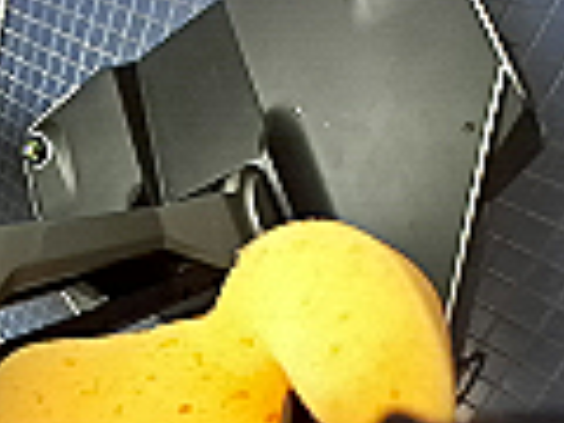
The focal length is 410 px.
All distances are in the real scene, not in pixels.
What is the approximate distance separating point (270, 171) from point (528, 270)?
48.7 cm

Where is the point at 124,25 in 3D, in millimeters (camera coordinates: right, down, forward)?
(-345, -407, 887)

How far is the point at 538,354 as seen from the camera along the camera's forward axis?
2.190 feet

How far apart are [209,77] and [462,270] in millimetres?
379

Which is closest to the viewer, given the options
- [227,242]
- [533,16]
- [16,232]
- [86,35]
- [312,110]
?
[16,232]

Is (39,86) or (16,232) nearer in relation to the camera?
(16,232)

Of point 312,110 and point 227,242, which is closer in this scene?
point 227,242

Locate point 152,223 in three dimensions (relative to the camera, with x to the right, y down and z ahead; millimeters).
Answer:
(-93, 8, 293)

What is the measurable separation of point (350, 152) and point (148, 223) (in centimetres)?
21.6

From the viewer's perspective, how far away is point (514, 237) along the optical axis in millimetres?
657

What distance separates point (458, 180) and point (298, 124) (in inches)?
6.57

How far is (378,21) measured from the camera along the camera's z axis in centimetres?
40.4

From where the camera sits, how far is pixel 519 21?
0.61m

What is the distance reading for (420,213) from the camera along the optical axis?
38.5 cm

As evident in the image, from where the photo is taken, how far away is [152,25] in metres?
0.86

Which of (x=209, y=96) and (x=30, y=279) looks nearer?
(x=30, y=279)

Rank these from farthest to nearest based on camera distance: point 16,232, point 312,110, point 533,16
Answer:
point 533,16, point 312,110, point 16,232

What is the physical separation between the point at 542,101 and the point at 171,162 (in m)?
0.54

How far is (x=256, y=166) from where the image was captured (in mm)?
410

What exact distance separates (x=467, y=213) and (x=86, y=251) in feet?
1.01

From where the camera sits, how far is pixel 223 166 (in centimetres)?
50.9

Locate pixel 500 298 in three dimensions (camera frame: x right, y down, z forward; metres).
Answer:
(0.354, 0.141, 0.676)

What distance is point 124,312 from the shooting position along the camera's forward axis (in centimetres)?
25.7
